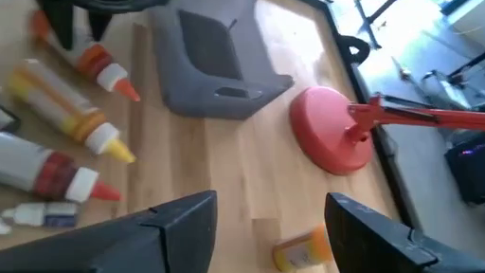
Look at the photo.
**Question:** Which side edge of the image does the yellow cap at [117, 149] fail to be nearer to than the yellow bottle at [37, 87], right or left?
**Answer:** left

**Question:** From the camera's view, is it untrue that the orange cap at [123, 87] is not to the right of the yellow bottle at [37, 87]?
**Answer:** yes

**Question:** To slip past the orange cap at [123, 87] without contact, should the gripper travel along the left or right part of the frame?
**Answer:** right

